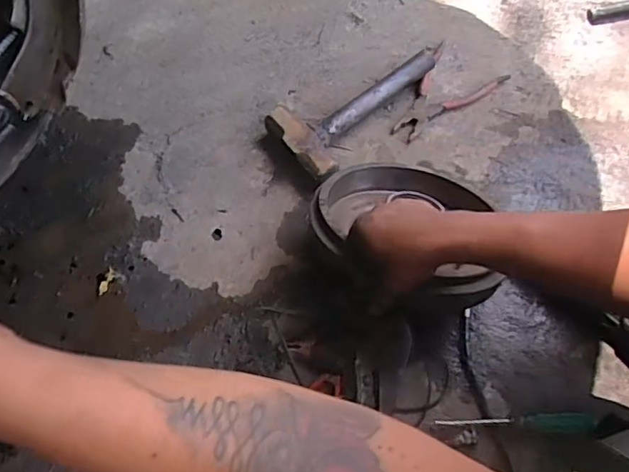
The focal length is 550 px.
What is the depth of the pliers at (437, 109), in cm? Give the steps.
Edge pixels: (404, 138), (510, 76)
Actual size across the line of sight ≈ 18.2 cm
Size in the image = √((510 − 404)² + (138 − 76)²) = 123 px
Depth = focal length × actual size ÷ size in the image = 550 × 18.2 ÷ 123 = 81.4 cm
